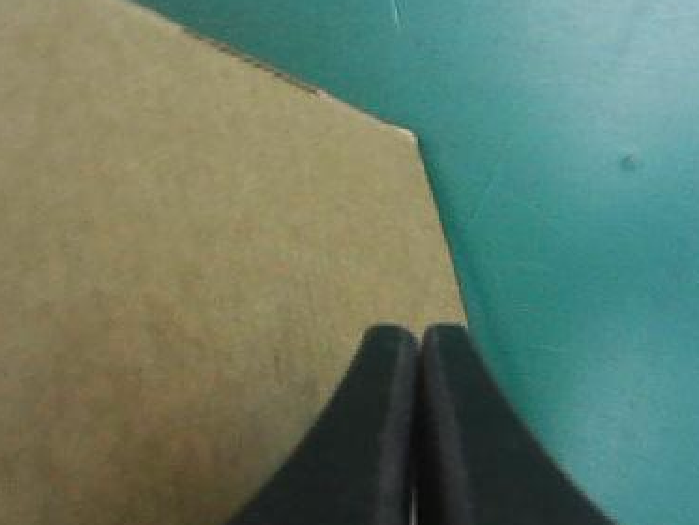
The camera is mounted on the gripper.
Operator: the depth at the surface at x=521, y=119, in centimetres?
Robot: 24.3 centimetres
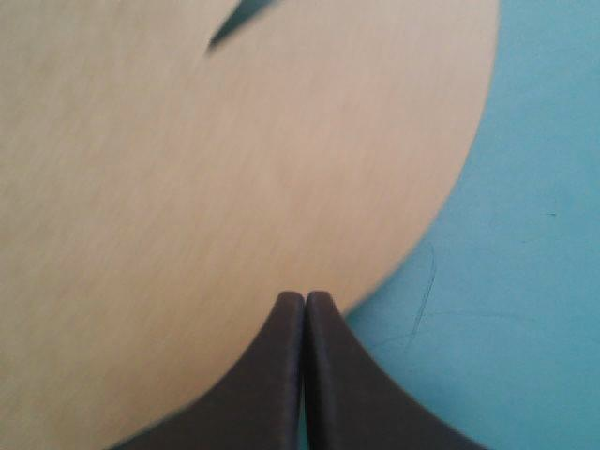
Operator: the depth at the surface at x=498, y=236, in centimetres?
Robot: 21.3 centimetres
